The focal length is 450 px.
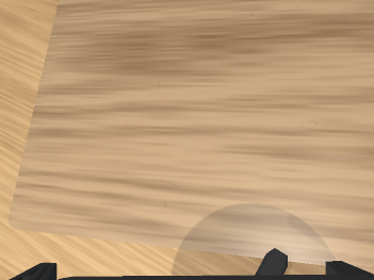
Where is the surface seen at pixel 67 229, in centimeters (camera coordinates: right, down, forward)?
(-9.0, 6.7, 34.0)

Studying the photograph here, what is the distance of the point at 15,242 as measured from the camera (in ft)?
1.140

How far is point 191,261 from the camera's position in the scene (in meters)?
0.316

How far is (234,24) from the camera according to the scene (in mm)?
359

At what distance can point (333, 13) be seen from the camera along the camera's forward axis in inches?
13.50

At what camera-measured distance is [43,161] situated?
36.0 cm

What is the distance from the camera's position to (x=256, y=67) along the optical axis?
34.4 cm

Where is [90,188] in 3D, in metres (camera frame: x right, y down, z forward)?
(-0.074, 0.036, 0.345)

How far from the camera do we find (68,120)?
1.202 feet

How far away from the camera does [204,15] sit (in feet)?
1.204

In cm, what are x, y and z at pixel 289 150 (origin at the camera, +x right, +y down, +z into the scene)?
(7.1, 0.7, 32.1)

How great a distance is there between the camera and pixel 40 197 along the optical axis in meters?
0.352
